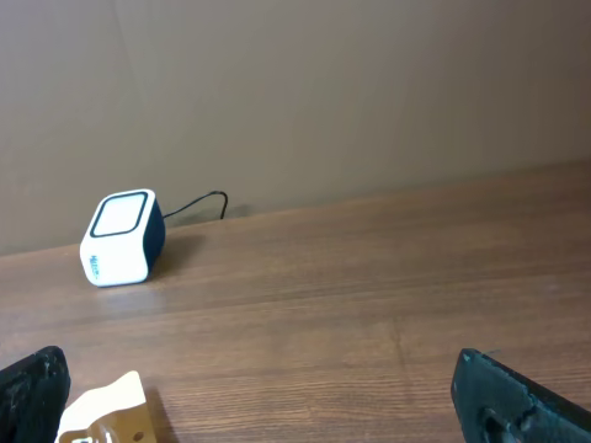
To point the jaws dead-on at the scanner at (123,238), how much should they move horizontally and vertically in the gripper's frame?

left 0.176 m; down 0.159 m

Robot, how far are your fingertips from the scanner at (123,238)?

0.446 m

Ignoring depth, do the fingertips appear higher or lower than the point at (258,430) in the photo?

higher

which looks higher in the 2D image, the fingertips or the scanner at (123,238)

the scanner at (123,238)

